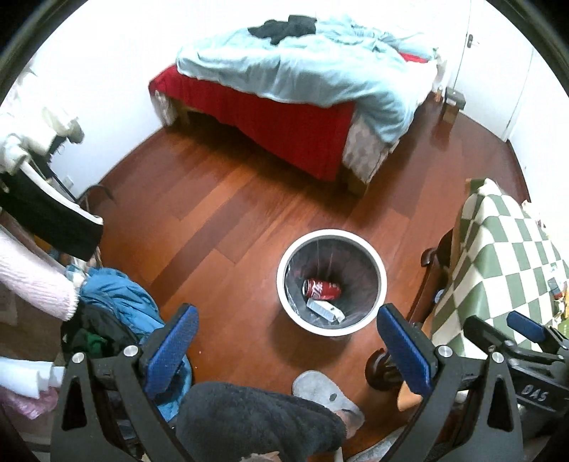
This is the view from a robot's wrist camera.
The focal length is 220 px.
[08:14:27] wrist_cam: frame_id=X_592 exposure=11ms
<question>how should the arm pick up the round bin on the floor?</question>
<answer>Grip it by the rim and keep it upright so the things inside don't fall out.</answer>
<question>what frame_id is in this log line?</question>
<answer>X_592</answer>
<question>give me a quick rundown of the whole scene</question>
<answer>It's a bedroom with a dark reddish wood floor and a bed with light blue bedding and a red bed skirt at the back. A round white-rimmed bin with a red item and a whitish item inside stands in the middle of the floor. Clothes are piled on the left, and a table with a green and white checked cloth is on the right.</answer>
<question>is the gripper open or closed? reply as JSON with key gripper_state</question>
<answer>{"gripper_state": "open"}</answer>
<question>What depth does the camera see the spot at (301,266) at?</question>
<answer>58 cm.</answer>
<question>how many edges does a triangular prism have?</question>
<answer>9 edges</answer>
<question>Of the white round trash bin near (381,274) and the bed near (302,82), which has the smaller depth?</question>
<answer>Going with the white round trash bin.</answer>
